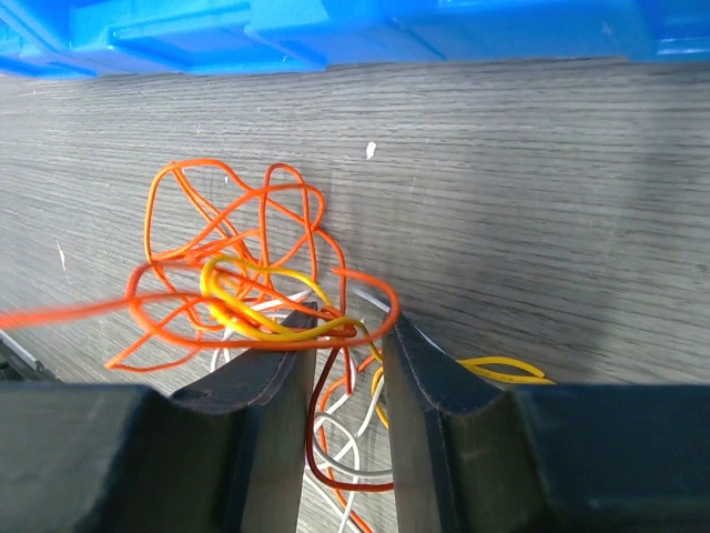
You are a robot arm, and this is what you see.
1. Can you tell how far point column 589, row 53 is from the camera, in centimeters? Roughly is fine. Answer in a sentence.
From where the picture was taken, point column 589, row 53 is about 9 cm away.
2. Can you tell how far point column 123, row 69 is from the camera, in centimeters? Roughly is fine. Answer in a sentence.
From where the picture was taken, point column 123, row 69 is about 19 cm away.
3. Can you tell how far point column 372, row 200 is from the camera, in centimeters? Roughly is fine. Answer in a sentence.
From where the picture was taken, point column 372, row 200 is about 15 cm away.
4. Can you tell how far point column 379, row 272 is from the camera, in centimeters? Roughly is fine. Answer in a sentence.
From where the picture was taken, point column 379, row 272 is about 15 cm away.
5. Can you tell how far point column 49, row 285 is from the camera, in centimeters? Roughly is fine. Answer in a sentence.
From where the picture was taken, point column 49, row 285 is about 33 cm away.
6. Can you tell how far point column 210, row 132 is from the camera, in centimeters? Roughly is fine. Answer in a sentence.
From where the picture was taken, point column 210, row 132 is about 20 cm away.
